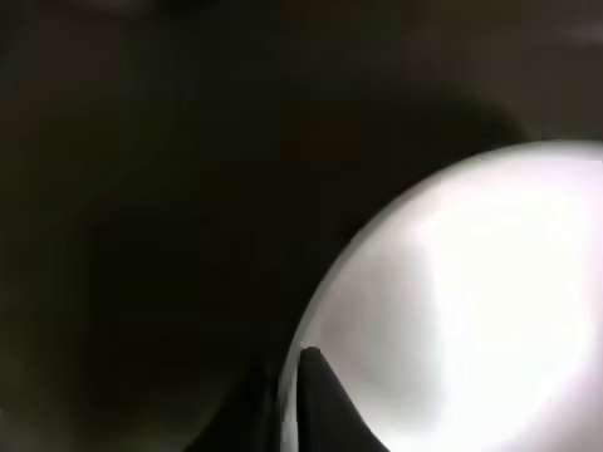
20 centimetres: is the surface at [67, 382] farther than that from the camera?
no
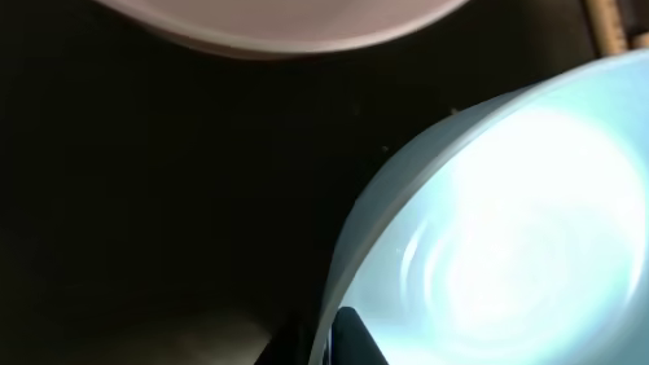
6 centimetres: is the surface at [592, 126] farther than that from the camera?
yes
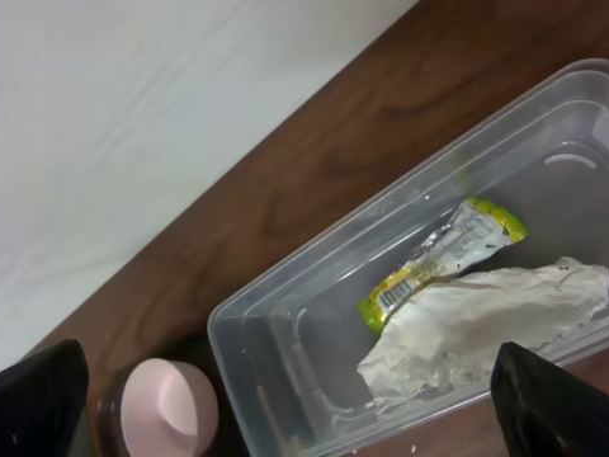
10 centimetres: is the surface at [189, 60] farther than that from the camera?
yes
